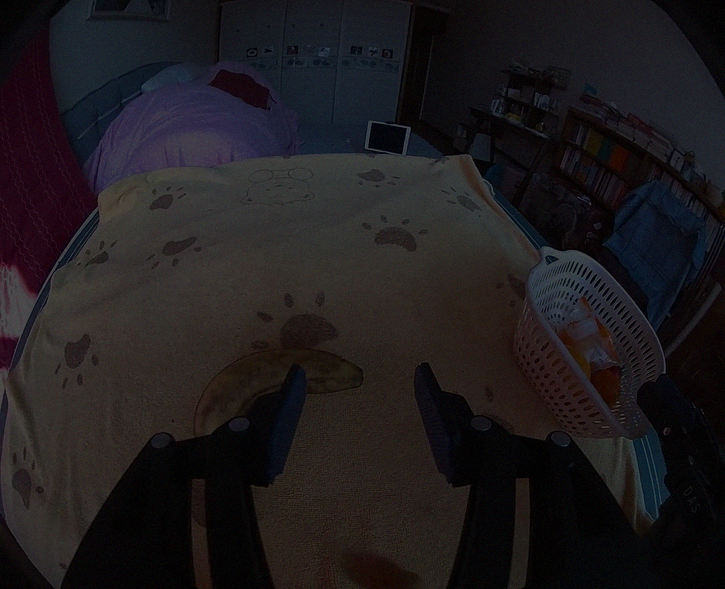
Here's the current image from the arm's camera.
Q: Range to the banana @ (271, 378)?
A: 0.16 meters
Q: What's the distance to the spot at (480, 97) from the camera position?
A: 2.65 meters
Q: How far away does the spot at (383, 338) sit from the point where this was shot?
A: 0.22 meters
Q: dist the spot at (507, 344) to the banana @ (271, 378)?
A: 0.20 meters
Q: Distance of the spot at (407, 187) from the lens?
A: 0.38 meters
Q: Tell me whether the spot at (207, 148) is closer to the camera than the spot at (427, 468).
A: no
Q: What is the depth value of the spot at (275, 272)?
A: 0.24 meters
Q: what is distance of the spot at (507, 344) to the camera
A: 0.22 meters
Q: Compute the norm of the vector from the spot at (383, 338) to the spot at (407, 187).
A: 0.26 meters
